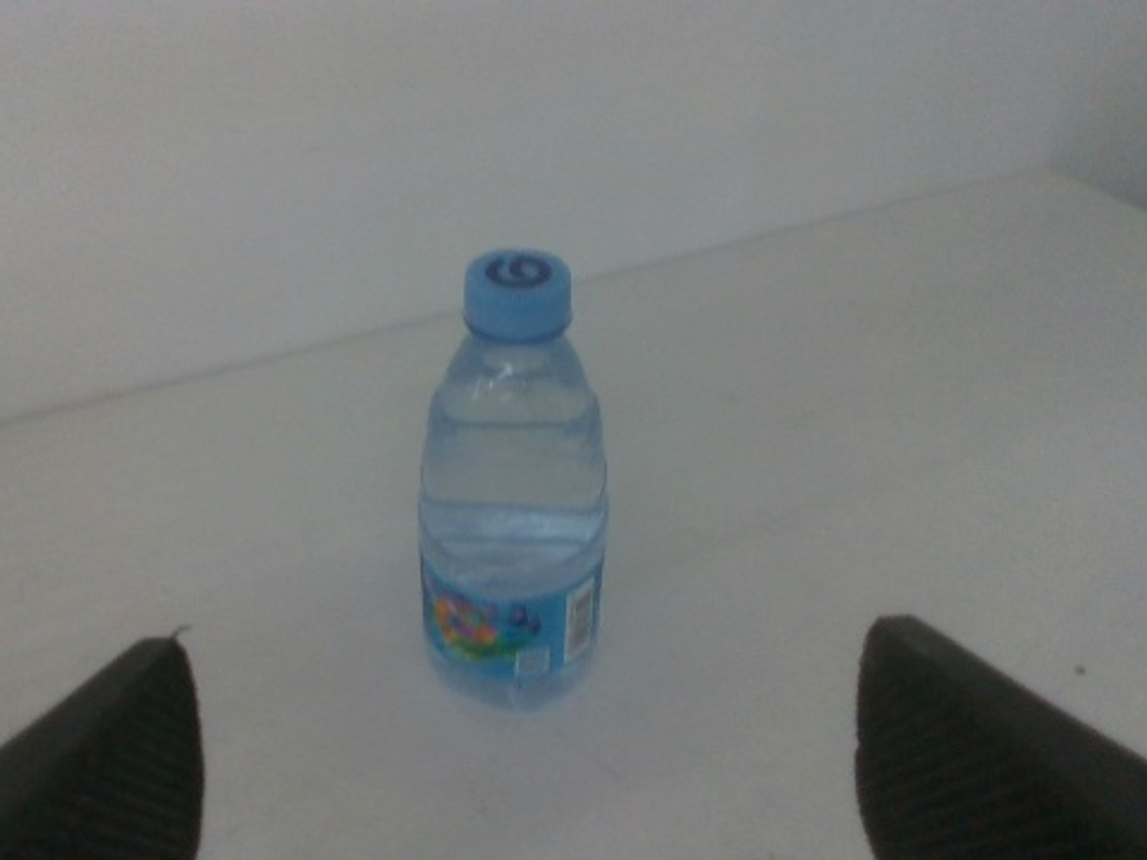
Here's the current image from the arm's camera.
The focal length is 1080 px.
1. what is distance between the blue cap seen at <517, 278> and the bottle seen at <517, 474>
(a) 5.9 cm
(b) 4.2 cm
(c) 8.4 cm
(a) 5.9 cm
2. Is the bottle small enough across to fit a 4.3 cm opening?
(a) Yes
(b) No
(b) No
3. How much is the width of the blue cap?
(a) 5.4 cm
(b) 2.9 cm
(c) 1.6 cm
(b) 2.9 cm
